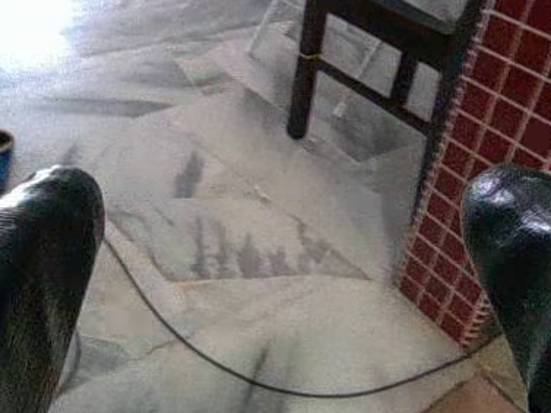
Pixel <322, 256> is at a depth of 108.5 cm.
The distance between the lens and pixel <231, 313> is 97.5 cm.
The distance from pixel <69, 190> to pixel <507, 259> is 6.4 cm.
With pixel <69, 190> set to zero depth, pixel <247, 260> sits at 97.3 cm.
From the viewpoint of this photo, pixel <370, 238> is 112.9 cm away.
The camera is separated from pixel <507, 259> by 8.7 cm.
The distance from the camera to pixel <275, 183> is 122.2 cm.
